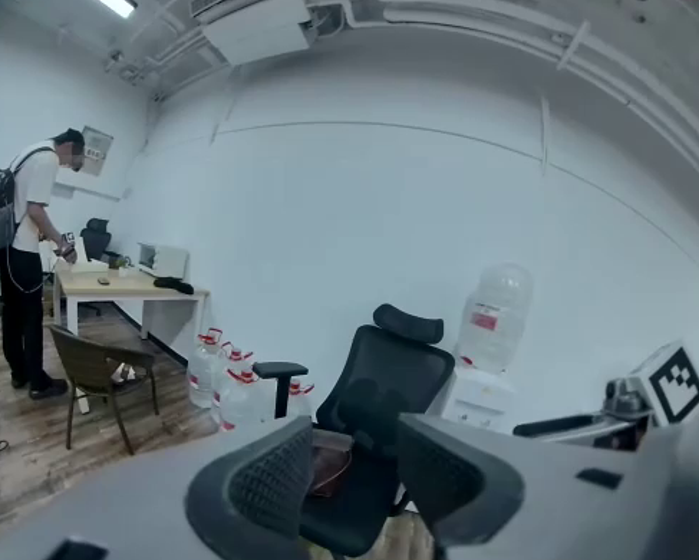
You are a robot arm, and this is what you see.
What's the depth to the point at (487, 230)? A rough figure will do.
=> 1.1 m
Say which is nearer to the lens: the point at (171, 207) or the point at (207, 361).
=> the point at (207, 361)
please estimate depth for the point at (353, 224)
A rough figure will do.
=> 1.3 m
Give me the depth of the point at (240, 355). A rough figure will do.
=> 1.2 m
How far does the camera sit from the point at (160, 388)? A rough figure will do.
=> 1.2 m
